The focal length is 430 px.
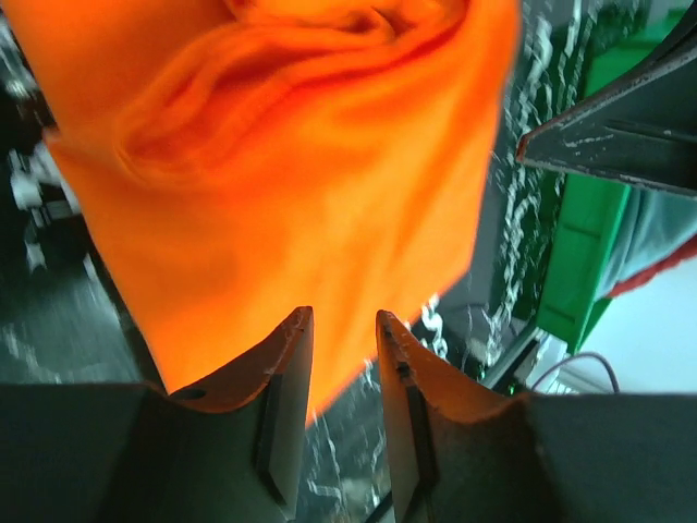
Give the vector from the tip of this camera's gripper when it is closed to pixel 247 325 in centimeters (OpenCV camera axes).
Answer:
(-3.9, 0.5, 2.2)

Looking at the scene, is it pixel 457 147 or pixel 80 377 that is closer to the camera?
pixel 80 377

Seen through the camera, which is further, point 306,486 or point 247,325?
point 306,486

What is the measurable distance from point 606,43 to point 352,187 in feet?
1.191

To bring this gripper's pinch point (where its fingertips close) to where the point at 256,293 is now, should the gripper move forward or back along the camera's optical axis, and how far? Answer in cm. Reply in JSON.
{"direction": "forward", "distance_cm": 1.9}

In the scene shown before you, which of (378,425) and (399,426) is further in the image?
(378,425)

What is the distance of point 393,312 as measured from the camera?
0.250m

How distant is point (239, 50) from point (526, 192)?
0.333 metres

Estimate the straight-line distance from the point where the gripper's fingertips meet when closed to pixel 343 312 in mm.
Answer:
61

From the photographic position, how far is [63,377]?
5.65 inches

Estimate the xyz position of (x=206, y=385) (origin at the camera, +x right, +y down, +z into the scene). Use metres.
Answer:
(-0.027, 0.022, 0.079)

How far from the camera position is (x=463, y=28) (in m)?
0.186

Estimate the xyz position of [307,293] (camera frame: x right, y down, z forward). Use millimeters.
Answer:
(-19, 12, 189)

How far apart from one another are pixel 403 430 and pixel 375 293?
0.154 metres

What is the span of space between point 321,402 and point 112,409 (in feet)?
0.643

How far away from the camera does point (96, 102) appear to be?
4.48 inches

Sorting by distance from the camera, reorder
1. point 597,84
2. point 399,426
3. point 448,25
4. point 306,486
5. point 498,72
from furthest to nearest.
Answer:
point 597,84
point 306,486
point 498,72
point 448,25
point 399,426

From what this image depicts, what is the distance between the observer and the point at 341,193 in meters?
0.180

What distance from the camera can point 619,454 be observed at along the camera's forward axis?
32 millimetres

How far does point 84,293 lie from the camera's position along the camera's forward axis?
13.8 centimetres

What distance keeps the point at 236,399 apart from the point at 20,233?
9.4cm

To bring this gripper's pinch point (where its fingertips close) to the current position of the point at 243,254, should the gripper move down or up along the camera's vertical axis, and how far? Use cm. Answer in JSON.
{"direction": "up", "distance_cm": 2.3}

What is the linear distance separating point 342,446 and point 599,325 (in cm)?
66.3

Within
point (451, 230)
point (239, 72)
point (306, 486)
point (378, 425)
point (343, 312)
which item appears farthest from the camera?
point (378, 425)

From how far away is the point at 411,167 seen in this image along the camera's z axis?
0.695 feet

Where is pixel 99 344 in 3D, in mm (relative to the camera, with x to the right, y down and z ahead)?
(-88, 28, 148)

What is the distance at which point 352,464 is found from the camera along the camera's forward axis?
33.3 cm
